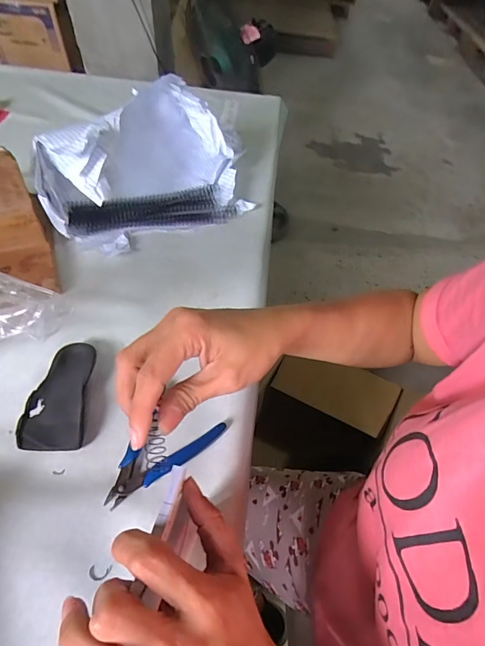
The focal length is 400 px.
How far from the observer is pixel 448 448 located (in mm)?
233

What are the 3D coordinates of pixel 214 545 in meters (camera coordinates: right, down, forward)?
(-0.016, 0.132, 0.226)

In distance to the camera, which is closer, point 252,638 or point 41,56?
point 252,638

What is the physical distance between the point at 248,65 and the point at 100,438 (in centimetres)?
139.1

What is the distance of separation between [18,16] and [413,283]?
172.0 cm

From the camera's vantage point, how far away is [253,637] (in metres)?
0.20

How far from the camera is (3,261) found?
50.4cm

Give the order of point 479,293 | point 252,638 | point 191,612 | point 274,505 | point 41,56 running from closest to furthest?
point 191,612 < point 252,638 < point 479,293 < point 274,505 < point 41,56

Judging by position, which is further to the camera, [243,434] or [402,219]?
[402,219]

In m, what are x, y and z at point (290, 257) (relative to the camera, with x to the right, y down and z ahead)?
(0.208, -0.271, 1.753)

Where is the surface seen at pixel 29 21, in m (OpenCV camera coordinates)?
(-0.686, -0.966, 1.432)

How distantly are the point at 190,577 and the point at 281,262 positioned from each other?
5.210 ft

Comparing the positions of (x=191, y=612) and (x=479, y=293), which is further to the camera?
(x=479, y=293)

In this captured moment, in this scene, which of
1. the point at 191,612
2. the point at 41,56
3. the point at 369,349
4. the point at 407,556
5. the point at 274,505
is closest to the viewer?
the point at 191,612

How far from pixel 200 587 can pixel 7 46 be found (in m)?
1.87

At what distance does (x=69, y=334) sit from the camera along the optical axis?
464mm

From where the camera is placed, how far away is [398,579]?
245mm

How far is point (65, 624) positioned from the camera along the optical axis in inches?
6.75

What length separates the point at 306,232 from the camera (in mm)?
1921

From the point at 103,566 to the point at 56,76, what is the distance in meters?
0.92

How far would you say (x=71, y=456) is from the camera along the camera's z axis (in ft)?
1.24

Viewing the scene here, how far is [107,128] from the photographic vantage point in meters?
0.54

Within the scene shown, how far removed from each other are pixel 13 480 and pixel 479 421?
374mm
